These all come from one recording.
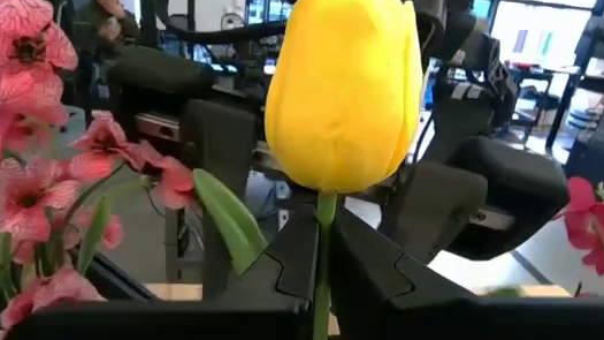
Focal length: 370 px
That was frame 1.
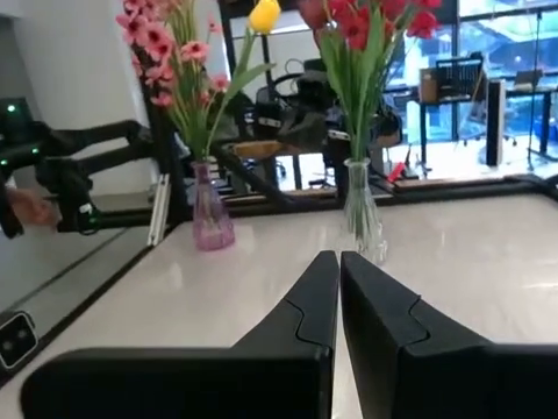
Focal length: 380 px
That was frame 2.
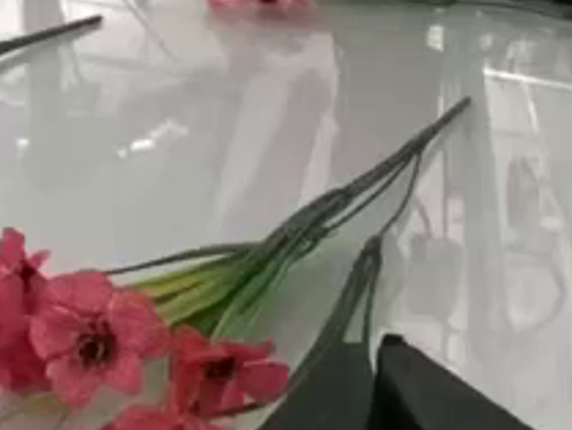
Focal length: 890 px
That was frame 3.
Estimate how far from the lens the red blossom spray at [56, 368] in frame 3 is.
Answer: around 24.2 centimetres
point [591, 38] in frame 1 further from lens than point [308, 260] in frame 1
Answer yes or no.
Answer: yes
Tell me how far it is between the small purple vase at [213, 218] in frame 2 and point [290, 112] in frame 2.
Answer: around 21.4 centimetres
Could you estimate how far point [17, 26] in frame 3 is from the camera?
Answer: around 52.0 centimetres
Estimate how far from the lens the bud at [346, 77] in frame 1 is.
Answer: around 8.2 centimetres
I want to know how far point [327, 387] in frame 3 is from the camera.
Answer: around 9.0 centimetres
